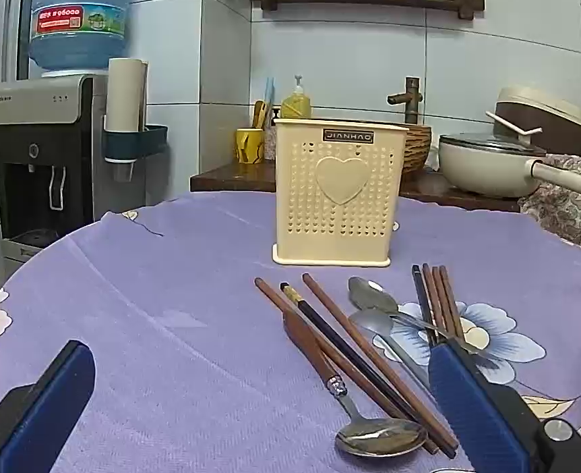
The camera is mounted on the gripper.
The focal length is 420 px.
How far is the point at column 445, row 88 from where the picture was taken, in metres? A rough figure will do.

1.23 m

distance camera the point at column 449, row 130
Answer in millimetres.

1265 mm

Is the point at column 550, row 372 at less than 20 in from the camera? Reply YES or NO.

YES

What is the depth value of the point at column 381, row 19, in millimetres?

1207 mm

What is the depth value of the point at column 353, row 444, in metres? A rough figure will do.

0.19 m

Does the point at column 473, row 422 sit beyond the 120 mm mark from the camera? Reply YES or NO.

NO

